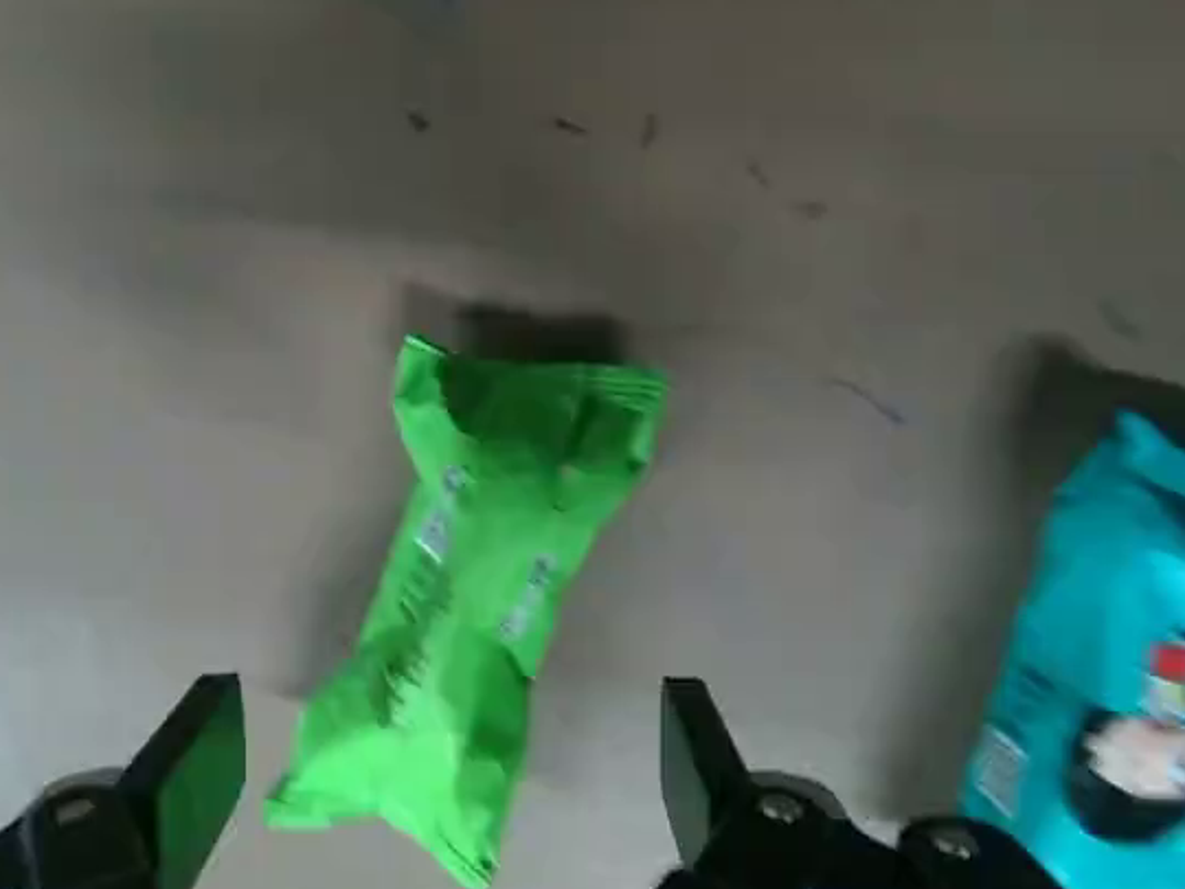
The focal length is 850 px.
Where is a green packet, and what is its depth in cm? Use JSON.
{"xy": [527, 451], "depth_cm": 17.5}
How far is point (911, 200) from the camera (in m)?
0.197
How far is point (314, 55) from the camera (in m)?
0.208
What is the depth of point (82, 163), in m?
0.217
